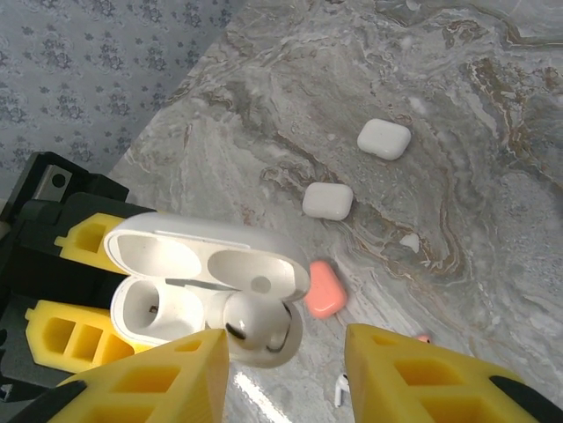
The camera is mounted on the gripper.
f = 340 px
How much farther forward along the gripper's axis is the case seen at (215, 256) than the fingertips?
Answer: 1.1cm
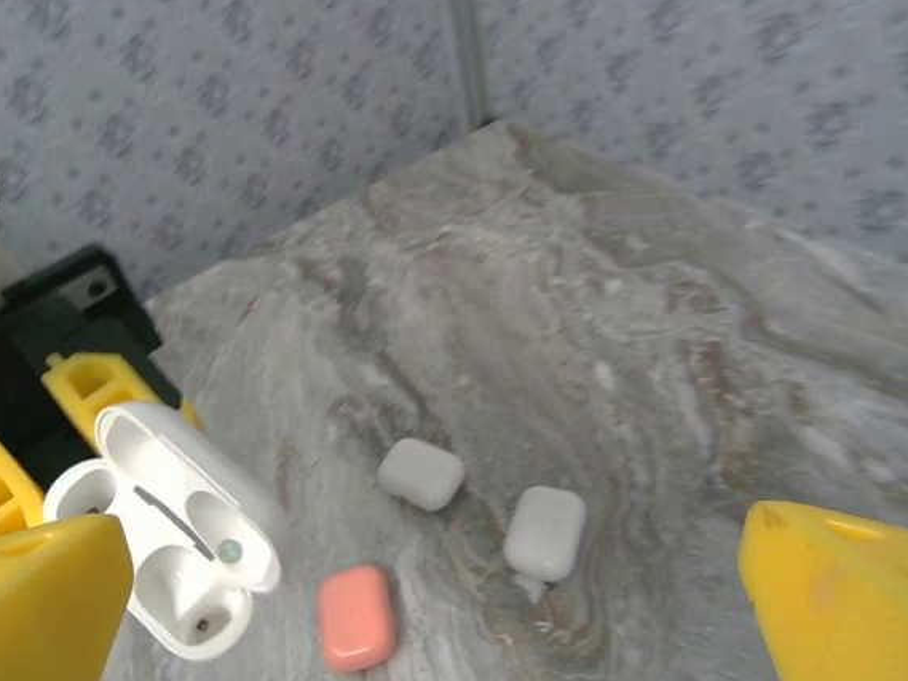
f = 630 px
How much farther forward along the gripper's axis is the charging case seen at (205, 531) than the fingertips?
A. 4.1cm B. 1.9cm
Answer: A
